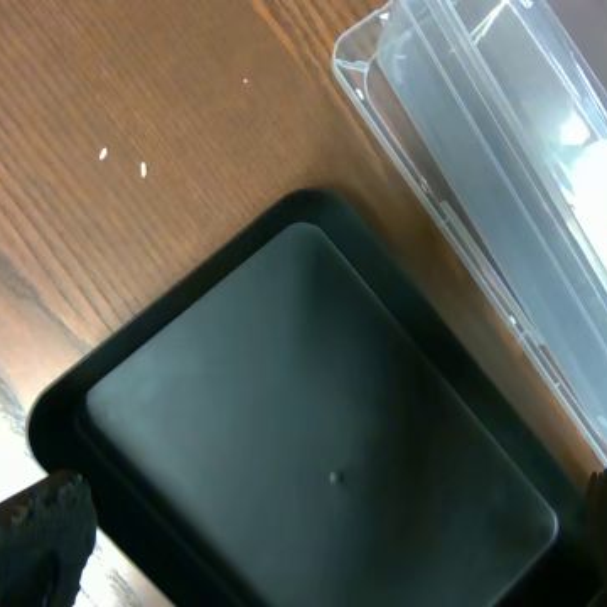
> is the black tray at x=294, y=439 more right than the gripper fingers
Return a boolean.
false
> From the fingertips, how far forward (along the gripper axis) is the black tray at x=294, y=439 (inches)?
6.6 in
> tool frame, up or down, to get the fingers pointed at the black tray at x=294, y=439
down
